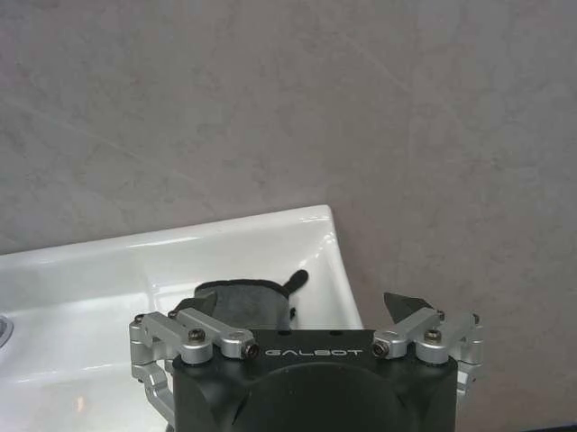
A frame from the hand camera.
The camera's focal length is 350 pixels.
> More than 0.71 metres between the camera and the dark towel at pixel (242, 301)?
Nope
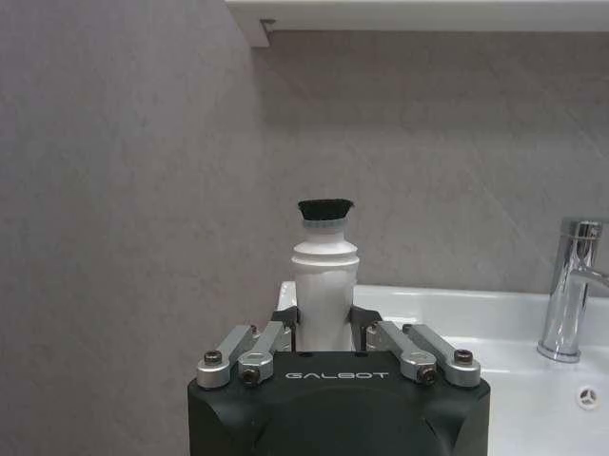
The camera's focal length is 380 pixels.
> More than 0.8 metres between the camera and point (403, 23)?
Nope
